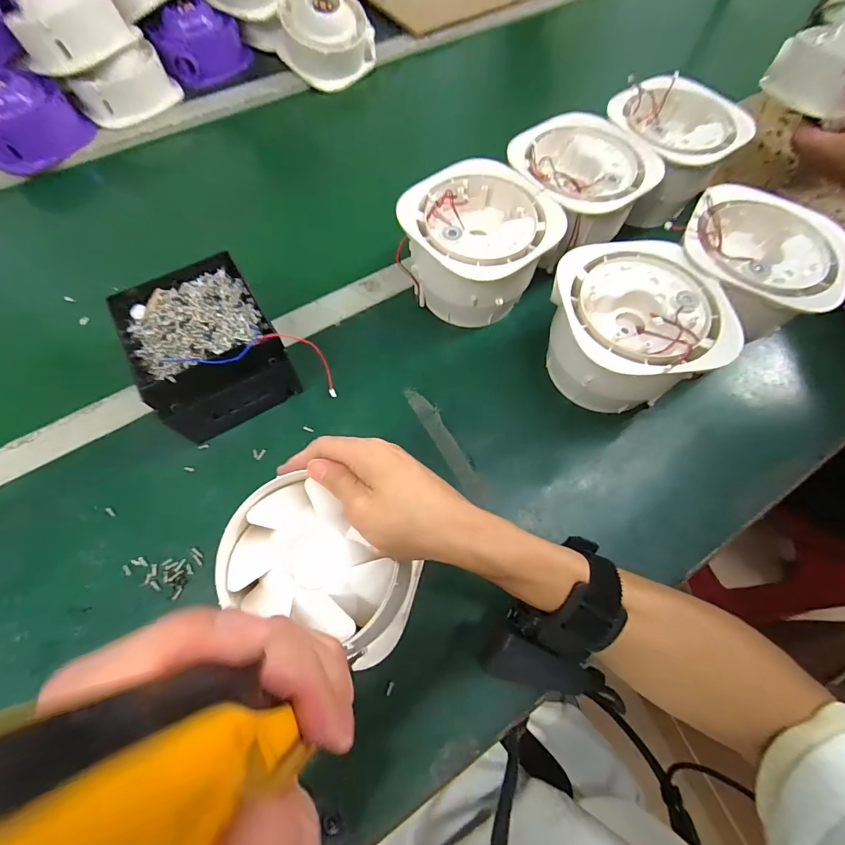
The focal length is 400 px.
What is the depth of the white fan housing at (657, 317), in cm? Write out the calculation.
Opposite edges: (549, 330), (743, 330)
Physical span ≈ 18.4 cm
Span in the image = 743 - 549 = 194 px
Depth = focal length × physical span / span in the image = 400 × 18.4 / 194 = 37.9 cm
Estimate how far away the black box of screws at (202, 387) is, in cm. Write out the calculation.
Opposite edges: (165, 274), (234, 427)
Physical span ≈ 16.2 cm
Span in the image = √((234 - 165)² + (427 - 274)²) = 168 px
Depth = focal length × physical span / span in the image = 400 × 16.2 / 168 = 38.6 cm
